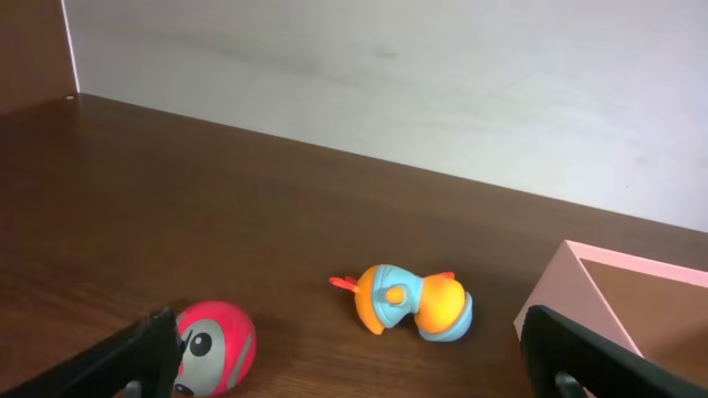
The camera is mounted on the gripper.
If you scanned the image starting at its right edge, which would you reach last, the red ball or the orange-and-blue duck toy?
the red ball

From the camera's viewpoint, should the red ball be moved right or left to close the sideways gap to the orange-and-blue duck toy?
right

